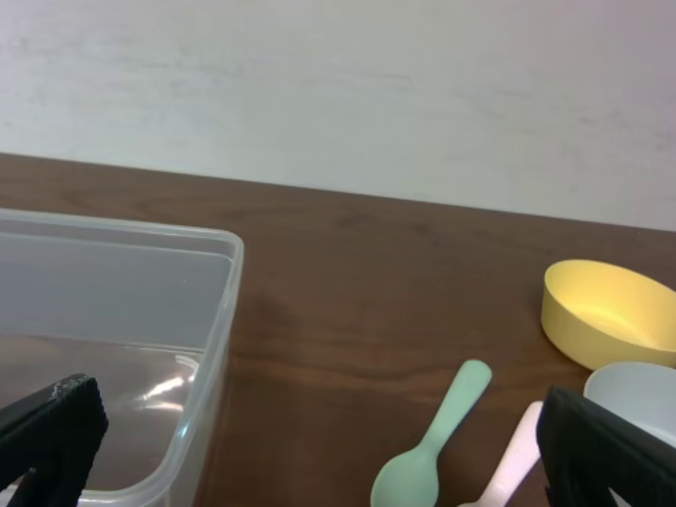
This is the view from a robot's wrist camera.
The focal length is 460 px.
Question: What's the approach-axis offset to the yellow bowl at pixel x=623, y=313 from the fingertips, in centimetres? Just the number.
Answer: 28.2

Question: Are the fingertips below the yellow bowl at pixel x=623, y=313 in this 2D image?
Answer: yes

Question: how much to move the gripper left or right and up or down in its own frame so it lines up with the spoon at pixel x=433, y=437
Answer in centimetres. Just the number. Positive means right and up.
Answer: +7.4, -15.5

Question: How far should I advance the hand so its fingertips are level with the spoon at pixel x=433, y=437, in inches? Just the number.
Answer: 5.6

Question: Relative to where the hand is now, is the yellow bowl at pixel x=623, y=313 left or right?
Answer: right

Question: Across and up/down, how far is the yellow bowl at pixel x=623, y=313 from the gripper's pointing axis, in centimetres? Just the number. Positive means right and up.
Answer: +27.9, -15.1

